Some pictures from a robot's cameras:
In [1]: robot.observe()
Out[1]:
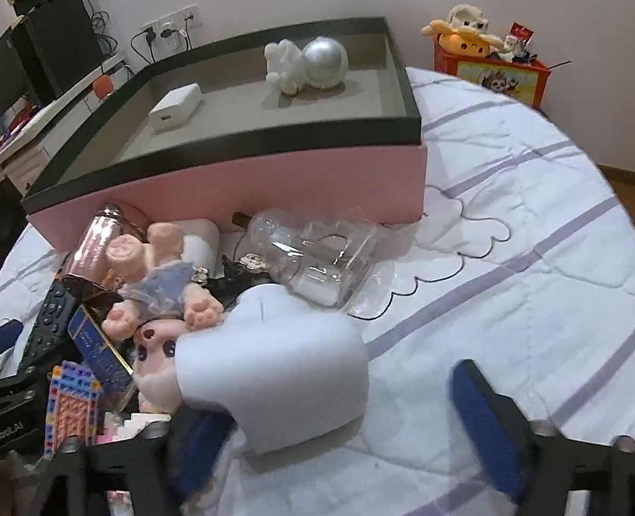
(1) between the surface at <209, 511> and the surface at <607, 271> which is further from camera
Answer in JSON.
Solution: {"answer": "surface at <607, 271>"}
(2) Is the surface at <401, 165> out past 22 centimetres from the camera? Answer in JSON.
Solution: {"answer": false}
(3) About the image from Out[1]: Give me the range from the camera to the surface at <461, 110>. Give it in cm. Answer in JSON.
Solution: {"answer_cm": 21.9}
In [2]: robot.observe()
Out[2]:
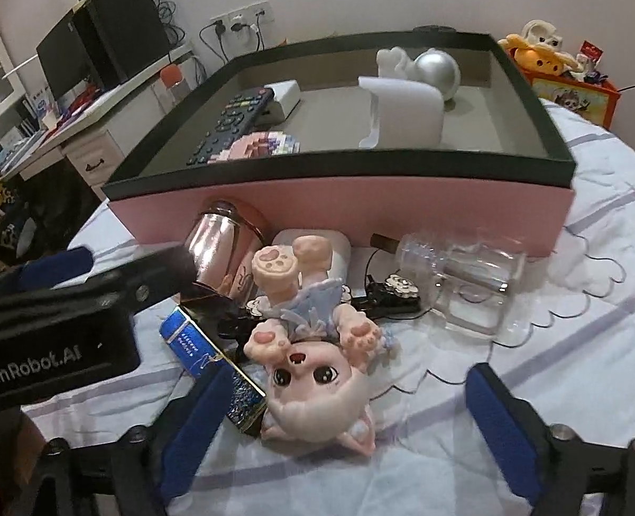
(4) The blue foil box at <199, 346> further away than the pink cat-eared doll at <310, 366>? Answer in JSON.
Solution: {"answer": true}
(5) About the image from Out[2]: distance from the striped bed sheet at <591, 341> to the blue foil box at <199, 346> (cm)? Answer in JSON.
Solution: {"answer_cm": 18.4}
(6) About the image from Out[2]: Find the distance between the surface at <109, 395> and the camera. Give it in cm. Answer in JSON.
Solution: {"answer_cm": 15.1}
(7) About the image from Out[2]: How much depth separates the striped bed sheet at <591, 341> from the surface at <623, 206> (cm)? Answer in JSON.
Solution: {"answer_cm": 3.5}
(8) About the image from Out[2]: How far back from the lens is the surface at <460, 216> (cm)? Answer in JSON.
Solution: {"answer_cm": 13.7}
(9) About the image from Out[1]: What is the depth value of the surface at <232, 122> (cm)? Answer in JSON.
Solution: {"answer_cm": 25.7}
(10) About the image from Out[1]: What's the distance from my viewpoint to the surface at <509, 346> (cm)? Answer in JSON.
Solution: {"answer_cm": 11.2}
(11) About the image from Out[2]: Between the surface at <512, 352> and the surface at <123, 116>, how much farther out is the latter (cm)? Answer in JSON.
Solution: {"answer_cm": 71.0}
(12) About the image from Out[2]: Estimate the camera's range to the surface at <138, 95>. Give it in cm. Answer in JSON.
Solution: {"answer_cm": 86.3}
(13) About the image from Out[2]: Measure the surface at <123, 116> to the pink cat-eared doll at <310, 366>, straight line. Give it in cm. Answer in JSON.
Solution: {"answer_cm": 106.3}
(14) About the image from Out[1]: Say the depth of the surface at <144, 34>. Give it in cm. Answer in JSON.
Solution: {"answer_cm": 86.9}
